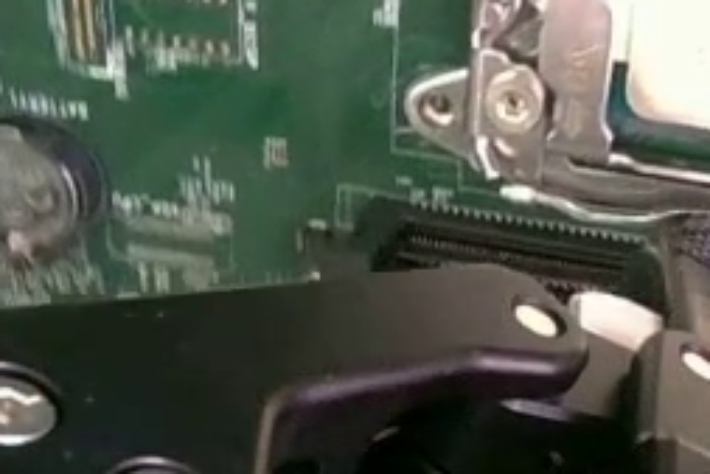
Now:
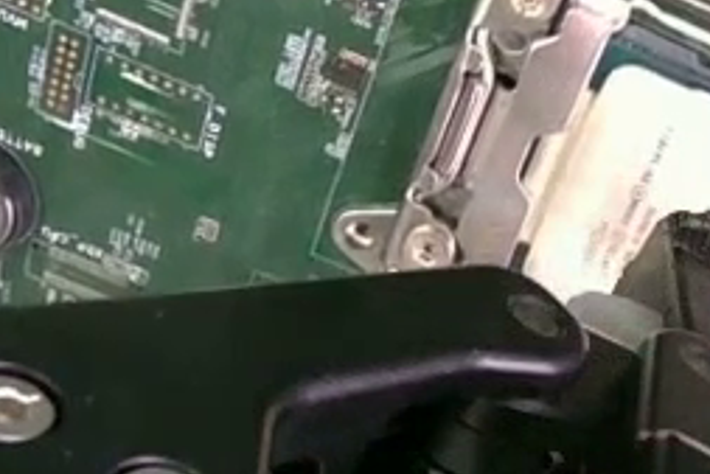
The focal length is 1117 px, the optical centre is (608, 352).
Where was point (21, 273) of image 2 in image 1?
[106, 254]
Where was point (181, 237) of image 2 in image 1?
[252, 168]
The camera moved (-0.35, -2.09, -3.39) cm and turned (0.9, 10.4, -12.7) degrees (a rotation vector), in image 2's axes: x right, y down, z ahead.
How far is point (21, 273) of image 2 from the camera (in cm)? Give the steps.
Same point in image 1: (106, 254)
Lens distortion: small
Corrected for the turn = (106, 254) rotated by (-0.9, -10.4, 12.7) degrees = (-122, 119)
Disparity in y = 119 - 273 = -154 px
Pixels from centre = 119 - 352 = -233 px
Depth = (focal length * move down - pixels from centre * move ahead) / disparity = (1117 * (-2.09) - (-233) * (-3.39)) / (-154) = (-2334.53 - 789.87) / (-154) = -3124.4 / (-154) = 20.3 cm
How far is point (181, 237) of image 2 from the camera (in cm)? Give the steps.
Same point in image 1: (252, 168)
Lens distortion: small
Corrected for the turn = (252, 168) rotated by (-0.9, -10.4, 12.7) degrees = (68, 70)
Disparity in y = 70 - 237 = -167 px
Pixels from centre = 70 - 352 = -282 px
Depth = (focal length * move down - pixels from centre * move ahead) / disparity = (1117 * (-2.09) - (-282) * (-3.39)) / (-167) = (-2334.53 - 955.98) / (-167) = -3290.51 / (-167) = 19.7 cm
